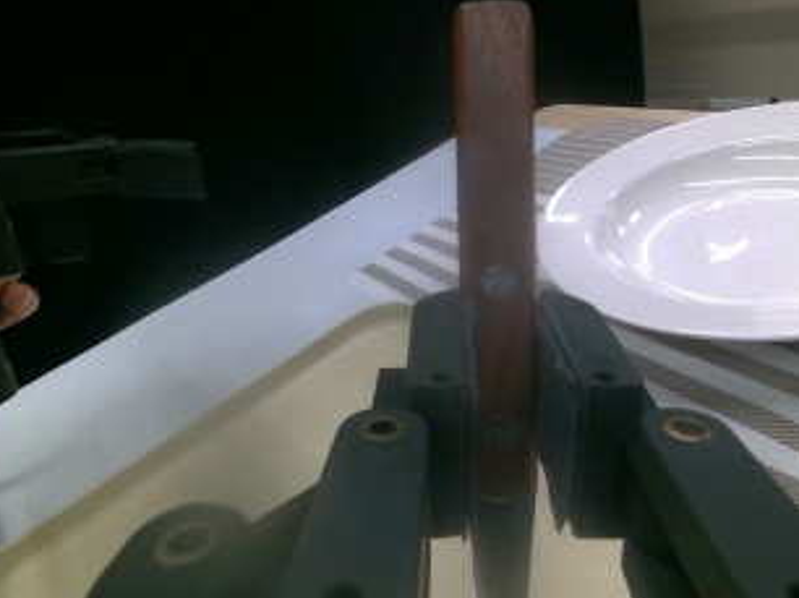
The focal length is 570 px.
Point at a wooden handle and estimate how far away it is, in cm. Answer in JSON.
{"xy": [492, 27], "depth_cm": 9.2}
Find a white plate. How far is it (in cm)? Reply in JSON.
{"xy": [789, 220], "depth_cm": 29.2}
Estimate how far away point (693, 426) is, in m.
0.07
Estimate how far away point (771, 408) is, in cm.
21.4
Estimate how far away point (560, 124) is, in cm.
54.8
